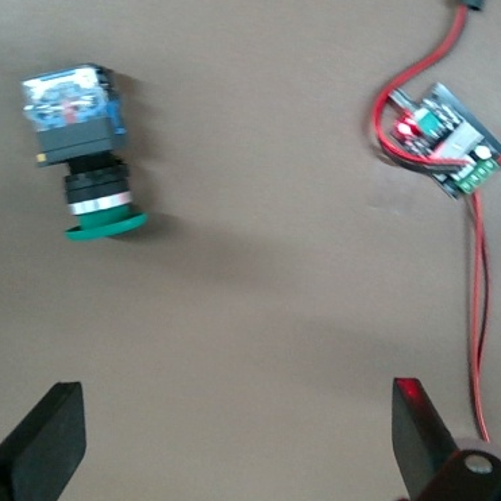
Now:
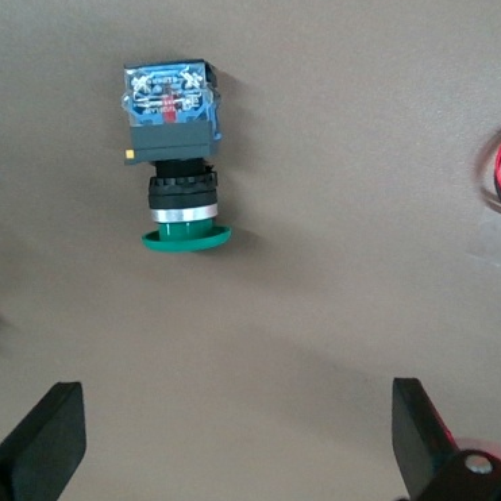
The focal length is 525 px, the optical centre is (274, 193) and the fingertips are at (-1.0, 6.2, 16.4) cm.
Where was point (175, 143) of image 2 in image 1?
[79, 141]
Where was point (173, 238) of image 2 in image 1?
[91, 226]
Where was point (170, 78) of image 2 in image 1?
[66, 84]
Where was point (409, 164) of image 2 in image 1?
[301, 132]
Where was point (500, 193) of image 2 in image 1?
[384, 147]
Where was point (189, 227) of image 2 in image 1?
[106, 215]
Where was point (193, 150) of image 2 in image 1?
[96, 145]
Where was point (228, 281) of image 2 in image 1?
[156, 262]
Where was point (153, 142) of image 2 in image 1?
[59, 143]
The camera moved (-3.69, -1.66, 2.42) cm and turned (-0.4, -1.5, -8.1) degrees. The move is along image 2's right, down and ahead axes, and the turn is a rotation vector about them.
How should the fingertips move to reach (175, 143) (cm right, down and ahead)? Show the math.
Same point in image 1: (79, 141)
Lens distortion: small
Without the rotation = (79, 141) rotated by (0.4, 1.5, 8.1) degrees = (104, 112)
Shift in x = 104 - 175 = -71 px
Pixels from centre = 104 - 274 = -170 px
Depth = (focal length × move right - pixels from centre × move ahead) / shift = (525 × (-3.69) - (-170) × 2.42) / (-71) = (-1937.25 - (-411.4)) / (-71) = -1525.85 / (-71) = 21.5 cm
Right of the camera = (x - centre x) × depth / focal length = (175 - 274) × 21.5 / 525 = -4.1 cm
Down from the camera = (y - centre y) × depth / focal length = (143 - 193) × 21.5 / 525 = -2.0 cm
From the fingertips = (right, down, depth) - fingertips = (-4.1, -2.0, 21.5) - (-1.0, 6.2, 16.4) = (-3.1, -8.2, 5.1) cm
Is that point where the fingertips would close? no
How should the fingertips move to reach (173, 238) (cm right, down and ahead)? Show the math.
Same point in image 1: (91, 226)
Lens distortion: small
Without the rotation = (91, 226) rotated by (0.4, 1.5, 8.1) degrees = (104, 197)
Shift in x = 104 - 173 = -69 px
Pixels from centre = 104 - 274 = -170 px
Depth = (focal length × move right - pixels from centre × move ahead) / shift = (525 × (-3.69) - (-170) × 2.42) / (-69) = (-1937.25 - (-411.4)) / (-69) = -1525.85 / (-69) = 22.1 cm
Right of the camera = (x - centre x) × depth / focal length = (173 - 274) × 22.1 / 525 = -4.3 cm
Down from the camera = (y - centre y) × depth / focal length = (238 - 193) × 22.1 / 525 = 1.9 cm
From the fingertips = (right, down, depth) - fingertips = (-4.3, 1.9, 22.1) - (-1.0, 6.2, 16.4) = (-3.3, -4.3, 5.7) cm
Is that point where the fingertips would close? no
